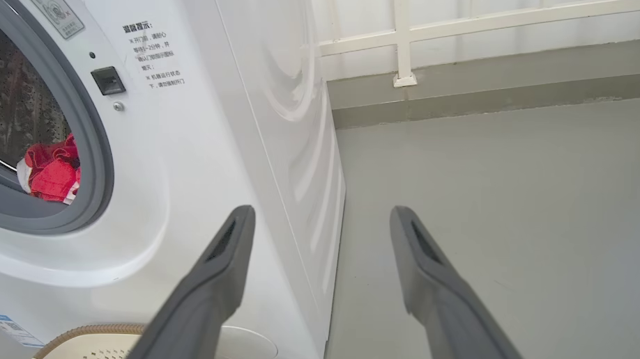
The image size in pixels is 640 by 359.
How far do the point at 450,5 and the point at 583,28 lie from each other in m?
0.48

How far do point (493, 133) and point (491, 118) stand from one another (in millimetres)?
90

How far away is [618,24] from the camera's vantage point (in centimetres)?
113.5

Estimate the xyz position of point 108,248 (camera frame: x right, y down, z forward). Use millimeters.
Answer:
(-267, 87, 417)

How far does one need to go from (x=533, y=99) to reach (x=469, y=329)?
117.6 cm

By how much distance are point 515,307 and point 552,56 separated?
1003 mm

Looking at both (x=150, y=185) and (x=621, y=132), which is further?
(x=621, y=132)

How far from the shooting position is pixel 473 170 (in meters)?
0.86

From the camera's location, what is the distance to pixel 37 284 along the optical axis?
460 mm

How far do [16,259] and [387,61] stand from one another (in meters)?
1.20

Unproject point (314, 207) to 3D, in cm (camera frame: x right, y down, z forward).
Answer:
(-0.9, 4.4, 52.7)

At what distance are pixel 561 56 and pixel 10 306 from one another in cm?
158.3

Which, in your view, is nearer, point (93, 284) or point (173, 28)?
point (173, 28)

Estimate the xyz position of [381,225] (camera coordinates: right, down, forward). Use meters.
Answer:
(0.135, 0.103, 0.765)

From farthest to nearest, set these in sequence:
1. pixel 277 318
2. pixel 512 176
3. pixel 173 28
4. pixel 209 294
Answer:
pixel 512 176
pixel 277 318
pixel 173 28
pixel 209 294

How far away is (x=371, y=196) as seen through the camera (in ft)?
2.81

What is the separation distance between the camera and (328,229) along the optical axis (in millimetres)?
610

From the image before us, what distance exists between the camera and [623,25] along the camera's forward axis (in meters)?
1.13

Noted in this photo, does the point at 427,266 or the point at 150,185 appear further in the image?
the point at 150,185

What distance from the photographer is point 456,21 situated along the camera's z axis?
1.10 meters

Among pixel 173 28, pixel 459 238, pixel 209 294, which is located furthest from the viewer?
pixel 459 238

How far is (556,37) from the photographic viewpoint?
1188mm

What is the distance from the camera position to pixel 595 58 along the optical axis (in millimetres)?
1086
